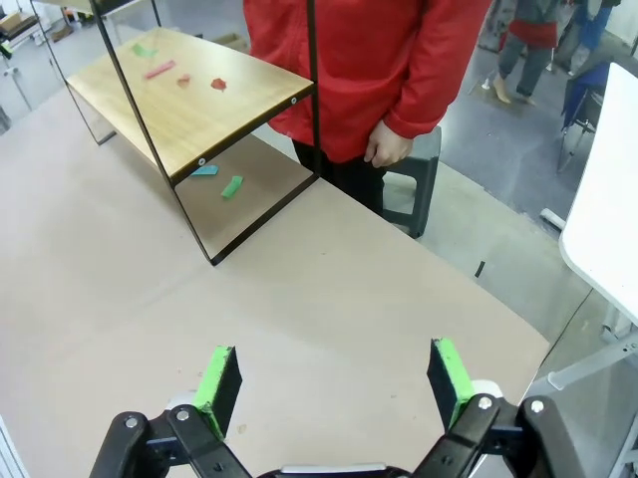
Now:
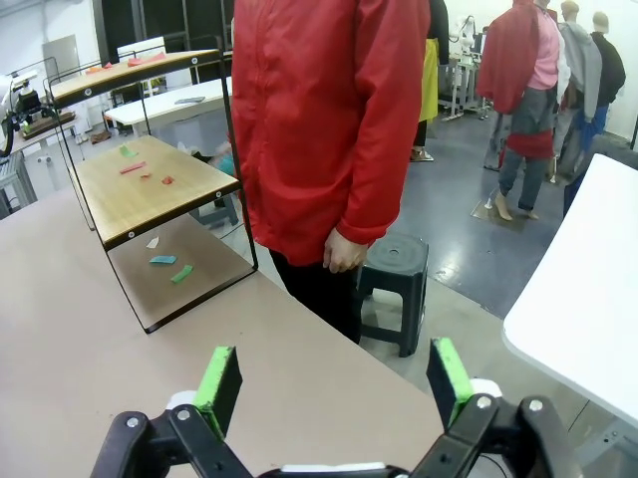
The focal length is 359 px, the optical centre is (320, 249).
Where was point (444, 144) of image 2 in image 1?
hidden
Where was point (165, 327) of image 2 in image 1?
[232, 255]
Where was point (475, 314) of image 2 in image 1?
[478, 196]
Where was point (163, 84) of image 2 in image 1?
out of view
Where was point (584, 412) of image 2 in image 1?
[584, 305]
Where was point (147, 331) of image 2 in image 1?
[212, 262]
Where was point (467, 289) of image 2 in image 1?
[469, 170]
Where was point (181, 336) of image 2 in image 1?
[256, 263]
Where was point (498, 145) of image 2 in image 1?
[495, 27]
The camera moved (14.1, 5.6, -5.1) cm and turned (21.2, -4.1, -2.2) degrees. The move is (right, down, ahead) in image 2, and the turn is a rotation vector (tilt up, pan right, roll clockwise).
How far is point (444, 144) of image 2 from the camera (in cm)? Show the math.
Same point in image 1: hidden, so can't triangulate
Depth by eye ~ 339.6 cm
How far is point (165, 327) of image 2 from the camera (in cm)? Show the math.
Same point in image 1: (232, 255)
Lens distortion: too large to triangulate
Depth by eye ~ 48.4 cm
